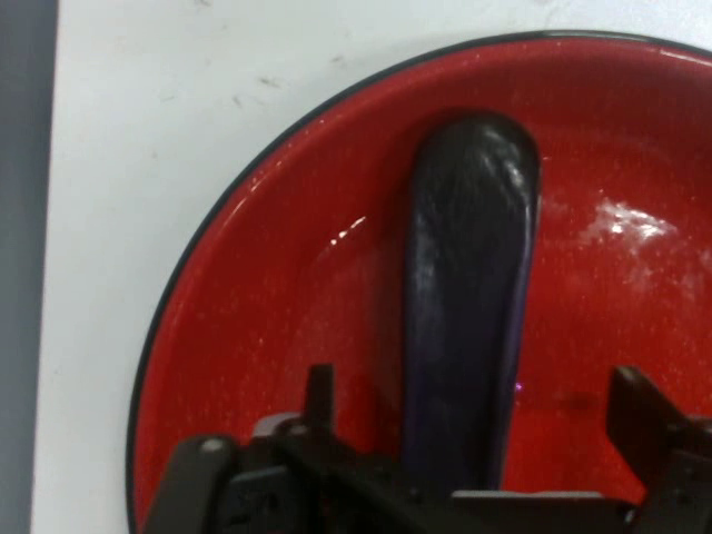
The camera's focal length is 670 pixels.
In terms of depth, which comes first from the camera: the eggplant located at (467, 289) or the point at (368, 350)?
The eggplant located at (467, 289).
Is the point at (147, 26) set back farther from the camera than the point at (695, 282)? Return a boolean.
True
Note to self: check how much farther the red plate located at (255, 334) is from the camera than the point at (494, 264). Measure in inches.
1.5in.
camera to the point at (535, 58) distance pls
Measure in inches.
7.6in.
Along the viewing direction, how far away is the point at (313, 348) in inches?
9.1in.
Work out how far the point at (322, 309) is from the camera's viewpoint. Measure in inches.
9.1in.
